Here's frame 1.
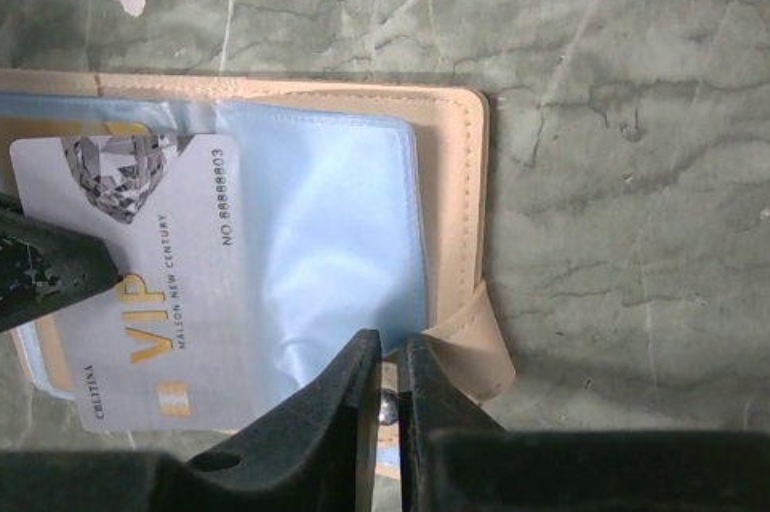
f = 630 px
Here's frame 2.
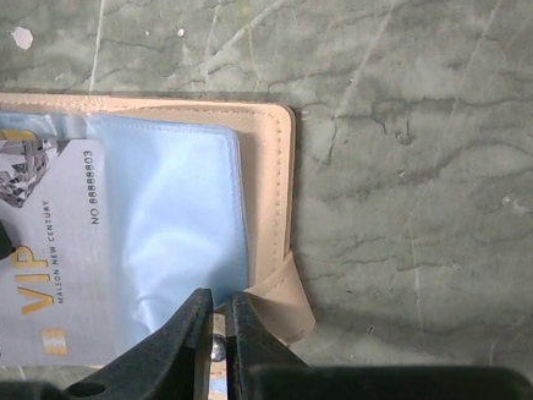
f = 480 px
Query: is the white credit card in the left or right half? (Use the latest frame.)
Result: Left.
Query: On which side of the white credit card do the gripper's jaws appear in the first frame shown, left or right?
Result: Right.
